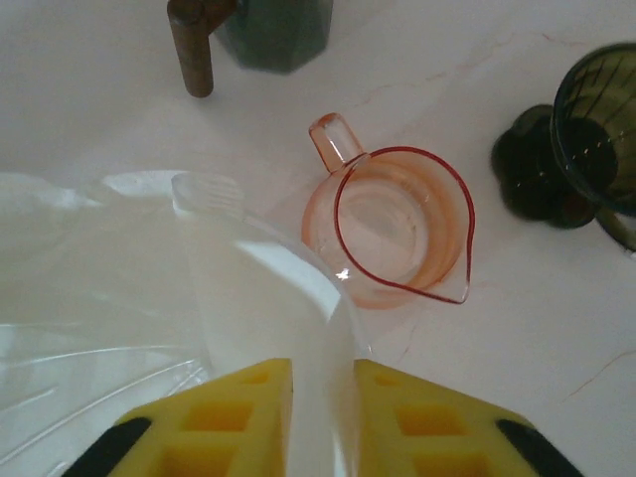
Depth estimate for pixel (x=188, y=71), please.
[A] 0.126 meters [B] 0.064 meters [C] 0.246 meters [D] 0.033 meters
C
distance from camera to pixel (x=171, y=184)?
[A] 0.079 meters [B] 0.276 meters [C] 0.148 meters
B
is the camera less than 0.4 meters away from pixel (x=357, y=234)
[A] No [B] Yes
B
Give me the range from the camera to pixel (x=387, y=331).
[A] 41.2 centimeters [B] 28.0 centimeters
B
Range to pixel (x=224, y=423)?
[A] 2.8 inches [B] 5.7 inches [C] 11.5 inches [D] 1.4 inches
A
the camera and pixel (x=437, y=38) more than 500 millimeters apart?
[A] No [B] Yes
A
